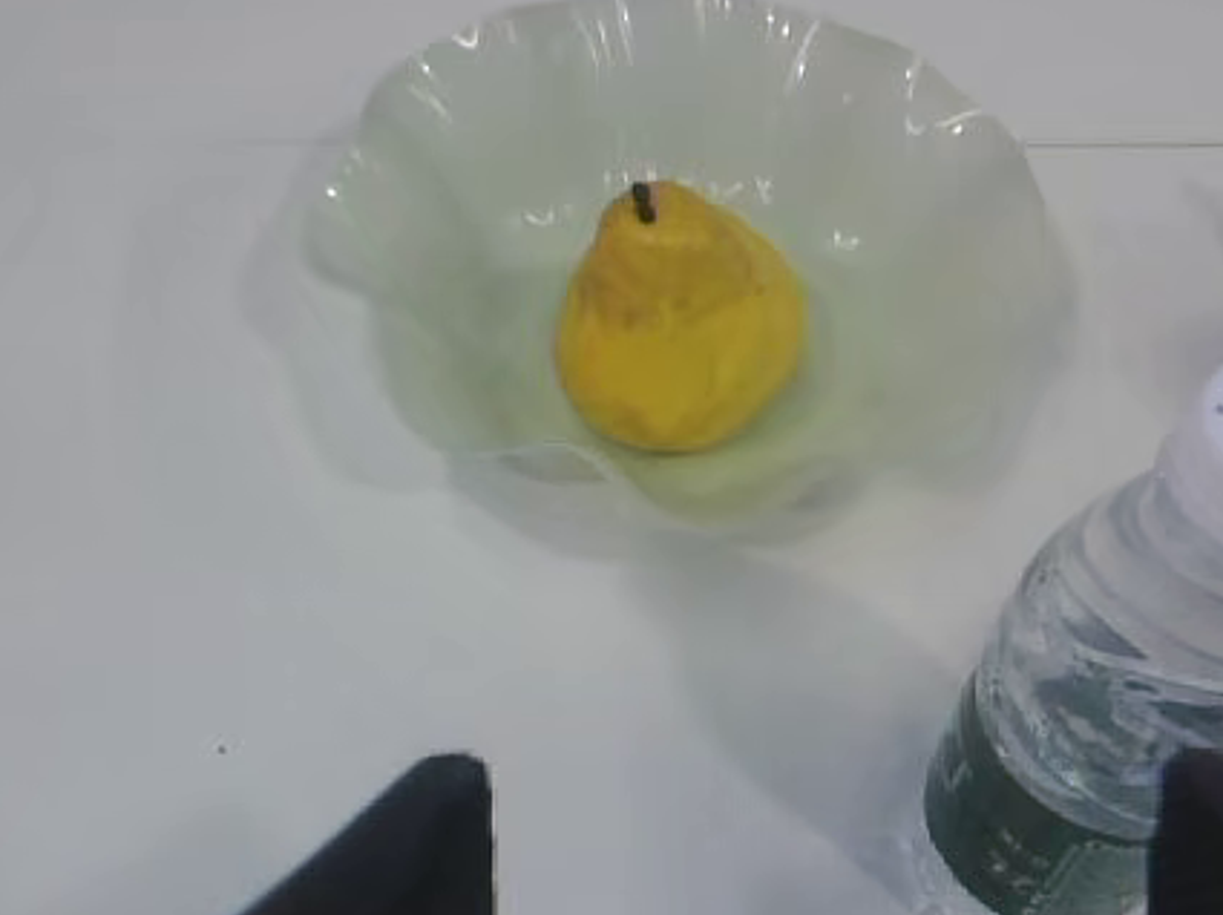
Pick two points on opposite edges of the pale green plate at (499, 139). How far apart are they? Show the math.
Real size ≈ 20.4 cm
Edge pixels: (376, 331), (1025, 162)
Size in pixels = √((1025 − 376)² + (331 − 162)²) = 671 px
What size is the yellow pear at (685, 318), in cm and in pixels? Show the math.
Real size ≈ 6.9 cm
Edge pixels: (624, 442), (736, 218)
Size in pixels = √((736 − 624)² + (442 − 218)²) = 250 px
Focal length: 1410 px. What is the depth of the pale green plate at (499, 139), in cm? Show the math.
Distance from the camera = focal length × real size ÷ size in pixels = 1410 × 20.4 ÷ 671 = 42.9 cm
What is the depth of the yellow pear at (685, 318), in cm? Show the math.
Distance from the camera = focal length × real size ÷ size in pixels = 1410 × 6.9 ÷ 250 = 38.9 cm
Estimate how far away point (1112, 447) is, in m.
0.452
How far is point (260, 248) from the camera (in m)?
0.454
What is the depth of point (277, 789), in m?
0.350
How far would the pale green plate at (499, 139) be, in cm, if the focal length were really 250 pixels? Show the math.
Distance from the camera = focal length × real size ÷ size in pixels = 250 × 20.4 ÷ 671 = 7.6 cm
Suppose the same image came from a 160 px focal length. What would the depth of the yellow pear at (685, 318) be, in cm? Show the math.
Distance from the camera = focal length × real size ÷ size in pixels = 160 × 6.9 ÷ 250 = 4.4 cm
